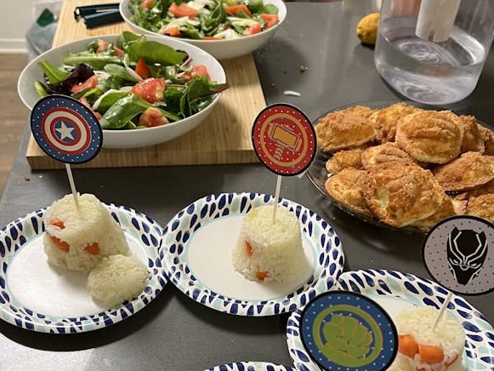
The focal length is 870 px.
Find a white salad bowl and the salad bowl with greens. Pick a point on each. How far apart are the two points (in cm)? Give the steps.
White salad bowl: at (127, 134), depth ≈ 101.2 cm
Salad bowl with greens: at (130, 84), depth ≈ 113.7 cm
Difference across the image ≈ 8.6 cm
Depth difference = 113.7 − 101.2 = 12.5 cm
Total distance = √(difference across the image² + depth difference²) = √(8.6² + 12.5²) = 15.2 cm
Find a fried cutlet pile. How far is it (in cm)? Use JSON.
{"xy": [416, 165], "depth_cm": 99.8}
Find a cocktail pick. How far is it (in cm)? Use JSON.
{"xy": [347, 338], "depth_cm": 71.7}
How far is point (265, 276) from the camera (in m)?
0.92
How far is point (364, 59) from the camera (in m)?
1.31
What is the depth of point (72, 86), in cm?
112.3
